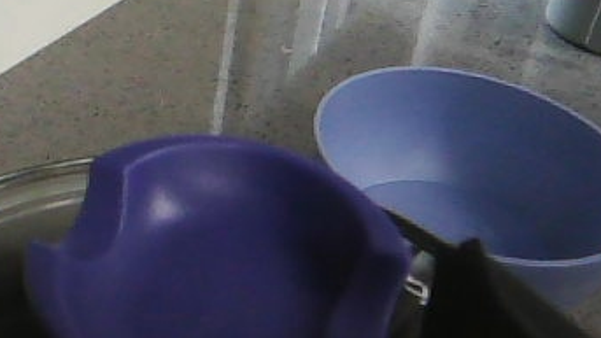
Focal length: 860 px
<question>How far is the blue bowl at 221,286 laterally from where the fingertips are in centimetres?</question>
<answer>right 0.4</answer>
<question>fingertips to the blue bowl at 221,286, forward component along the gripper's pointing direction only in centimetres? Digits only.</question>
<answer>1.5</answer>
